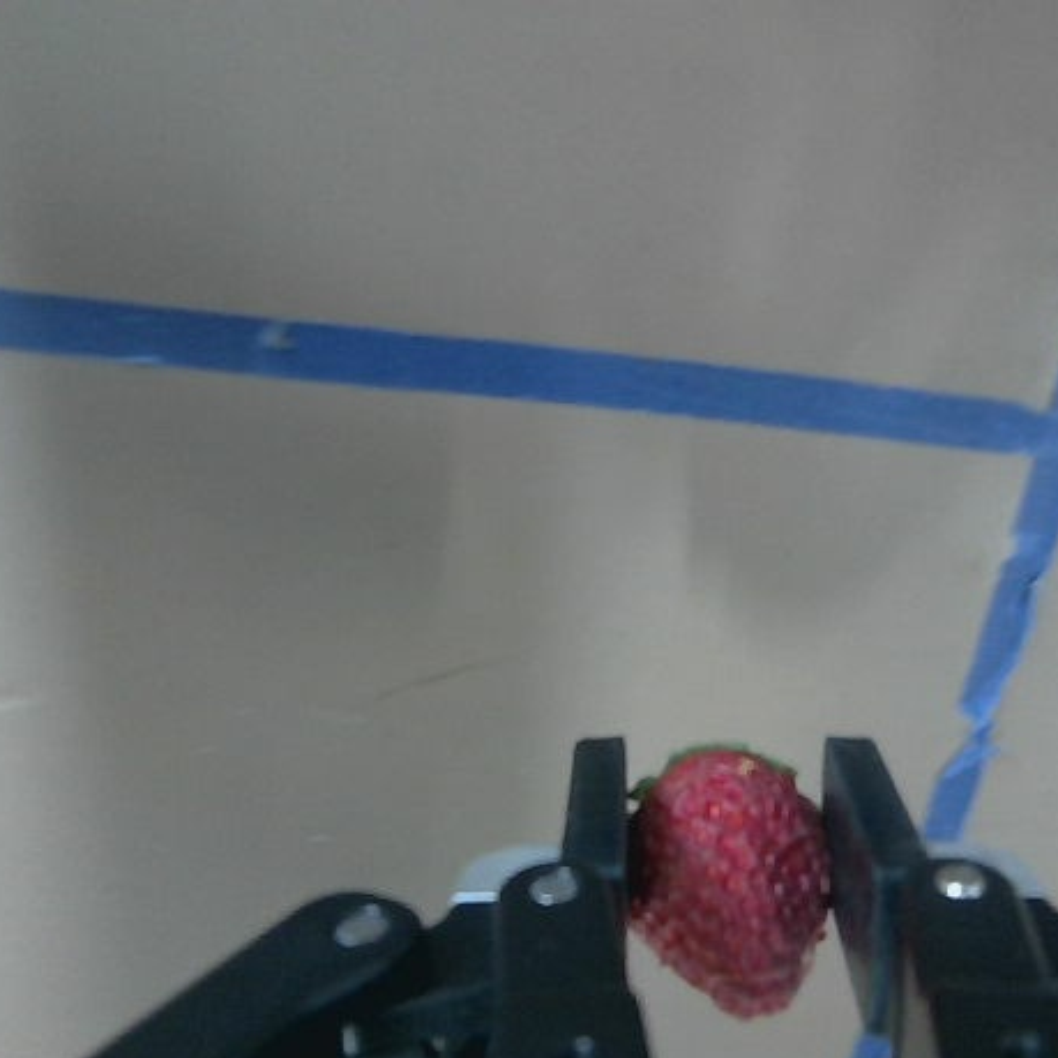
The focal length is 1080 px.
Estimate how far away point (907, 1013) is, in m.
0.107
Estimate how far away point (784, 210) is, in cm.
17.3
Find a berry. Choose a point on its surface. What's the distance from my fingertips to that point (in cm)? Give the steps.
Where the fingertips would meet: pixel (726, 811), depth ≈ 15.9 cm
Berry: pixel (731, 870), depth ≈ 13.6 cm
Forward = object depth − fingertip depth = 13.6 − 15.9 = -2.3 cm
Right of the fingertips ≈ -0.1 cm
Down from the fingertips ≈ 0.2 cm
Straight-line distance = √(forward² + right² + down²) = √((-2.3)² + (-0.1)² + 0.2²) = 2.3 cm
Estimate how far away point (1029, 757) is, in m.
0.226
